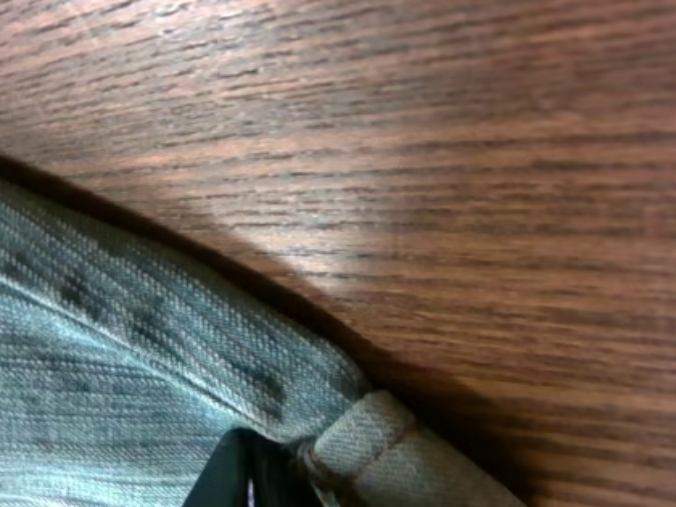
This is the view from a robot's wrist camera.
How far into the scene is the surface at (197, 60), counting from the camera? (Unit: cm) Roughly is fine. Approximately 6 centimetres.
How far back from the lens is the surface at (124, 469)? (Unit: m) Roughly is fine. Approximately 0.09 metres.
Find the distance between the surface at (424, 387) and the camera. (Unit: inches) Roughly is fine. Approximately 3 inches.
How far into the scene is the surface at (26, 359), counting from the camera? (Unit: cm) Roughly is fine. Approximately 8 centimetres.
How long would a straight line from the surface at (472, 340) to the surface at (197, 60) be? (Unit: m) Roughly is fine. Approximately 0.05 metres.
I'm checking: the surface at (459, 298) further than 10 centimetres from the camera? Nope.
